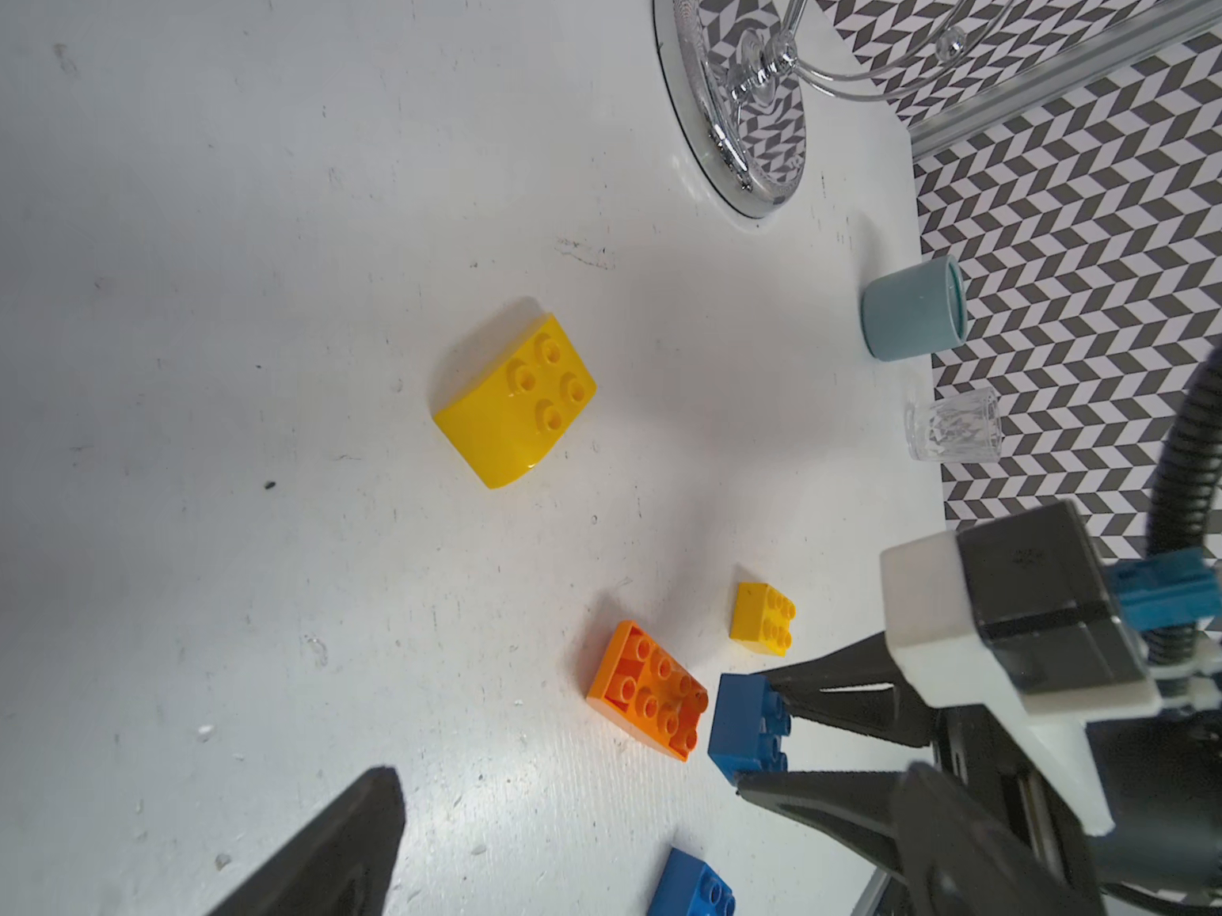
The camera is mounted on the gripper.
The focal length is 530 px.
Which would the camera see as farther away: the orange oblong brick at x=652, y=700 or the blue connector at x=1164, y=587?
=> the orange oblong brick
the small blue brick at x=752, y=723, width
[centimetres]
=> ~3.1 cm
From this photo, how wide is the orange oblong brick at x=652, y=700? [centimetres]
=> ~3.4 cm
